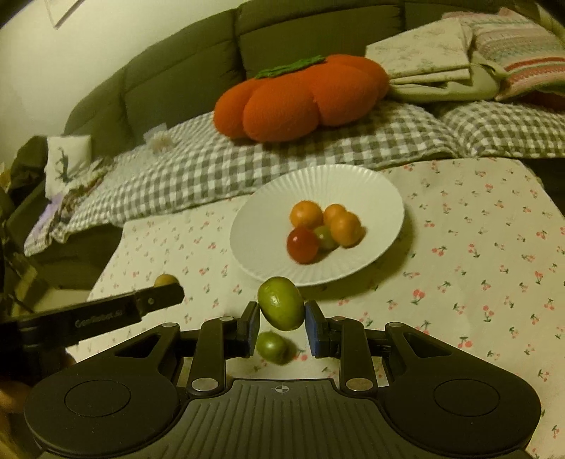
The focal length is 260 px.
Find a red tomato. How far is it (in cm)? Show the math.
Position in the image: (303, 244)
Opposite edges: (295, 260), (310, 230)
Size in the image = √((310 − 295)² + (260 − 230)²) = 34 px
Actual size ≈ 3.6 cm
Depth = focal length × actual size / size in the image = 260 × 3.6 / 34 = 27.5 cm
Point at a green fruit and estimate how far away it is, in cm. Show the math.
Position in the image: (279, 298)
Opposite edges: (270, 278), (293, 329)
Size in the image = √((293 − 270)² + (329 − 278)²) = 56 px
Actual size ≈ 3.1 cm
Depth = focal length × actual size / size in the image = 260 × 3.1 / 56 = 14.4 cm
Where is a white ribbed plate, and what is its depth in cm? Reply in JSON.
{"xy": [261, 227], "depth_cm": 34.6}
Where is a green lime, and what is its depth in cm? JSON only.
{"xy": [271, 346], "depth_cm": 22.4}
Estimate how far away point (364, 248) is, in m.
0.27
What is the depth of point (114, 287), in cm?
39.8
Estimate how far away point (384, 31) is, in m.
0.59
